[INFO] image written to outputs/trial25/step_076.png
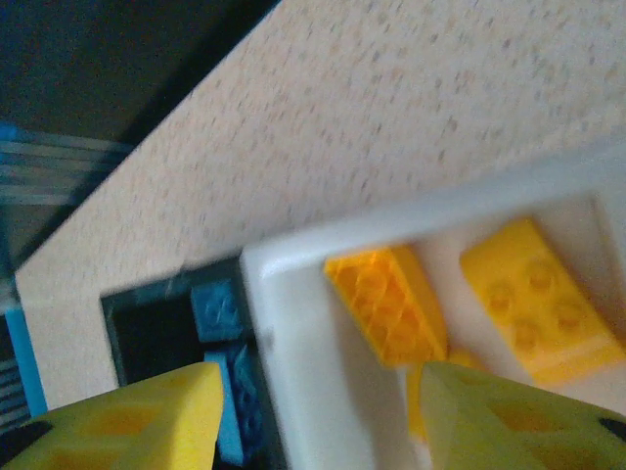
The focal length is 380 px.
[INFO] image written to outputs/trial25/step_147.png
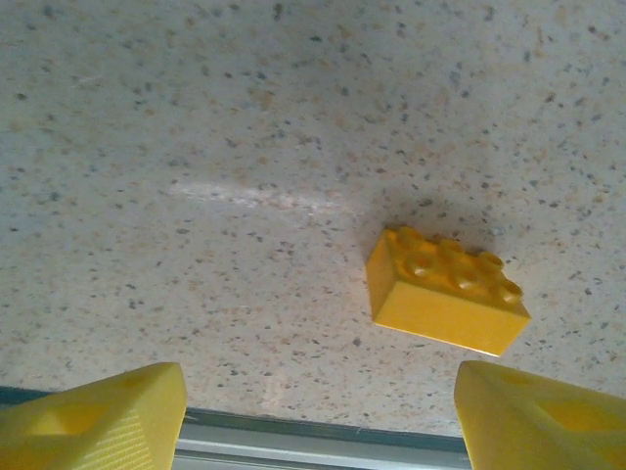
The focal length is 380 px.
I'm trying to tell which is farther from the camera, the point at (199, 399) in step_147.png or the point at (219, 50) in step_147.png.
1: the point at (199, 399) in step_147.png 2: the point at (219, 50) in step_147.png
1
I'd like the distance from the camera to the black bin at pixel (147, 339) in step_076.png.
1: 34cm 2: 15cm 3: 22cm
3
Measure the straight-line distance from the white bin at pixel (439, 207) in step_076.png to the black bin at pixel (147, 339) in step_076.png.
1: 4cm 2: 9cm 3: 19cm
3
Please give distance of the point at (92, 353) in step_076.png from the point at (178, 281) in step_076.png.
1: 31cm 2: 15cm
1
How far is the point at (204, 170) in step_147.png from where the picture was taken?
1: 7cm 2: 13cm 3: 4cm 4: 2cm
2
